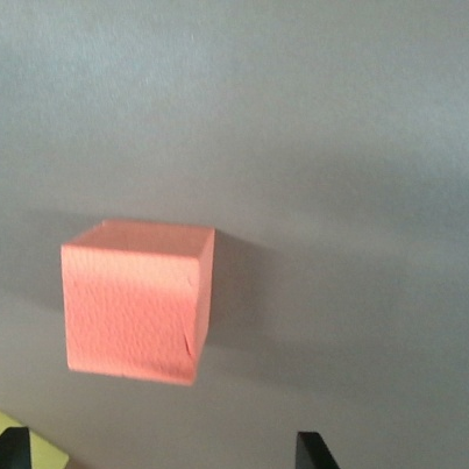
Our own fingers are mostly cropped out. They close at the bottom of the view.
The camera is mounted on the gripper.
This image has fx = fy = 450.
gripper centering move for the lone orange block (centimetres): left 1.3, then up 5.2
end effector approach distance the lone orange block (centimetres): 3.4
